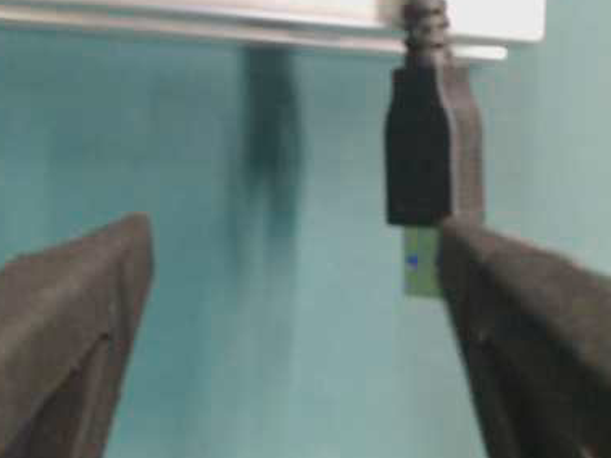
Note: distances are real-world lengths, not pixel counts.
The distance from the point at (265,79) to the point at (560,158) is 2.5 inches.
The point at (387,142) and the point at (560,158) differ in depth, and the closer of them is the point at (387,142).
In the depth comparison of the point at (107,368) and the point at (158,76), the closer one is the point at (107,368).
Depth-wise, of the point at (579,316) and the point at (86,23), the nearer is the point at (579,316).
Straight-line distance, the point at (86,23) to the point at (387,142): 2.4 inches.
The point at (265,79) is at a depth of 8.0 inches.
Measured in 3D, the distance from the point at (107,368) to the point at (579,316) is 2.5 inches.
